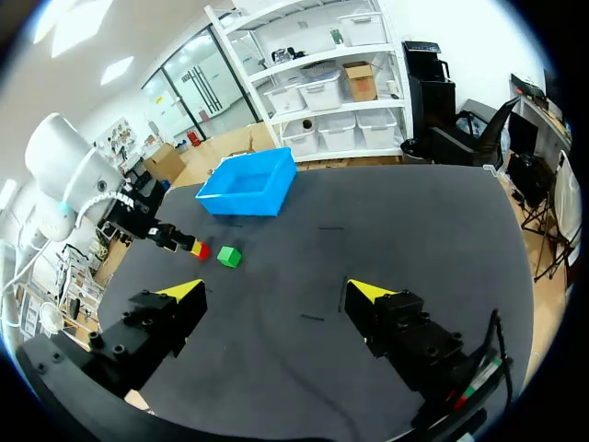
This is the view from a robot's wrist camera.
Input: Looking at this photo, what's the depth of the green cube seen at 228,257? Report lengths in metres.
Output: 0.349m
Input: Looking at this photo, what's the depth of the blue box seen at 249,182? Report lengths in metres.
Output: 0.547m
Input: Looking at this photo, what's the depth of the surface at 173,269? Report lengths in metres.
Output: 0.428m
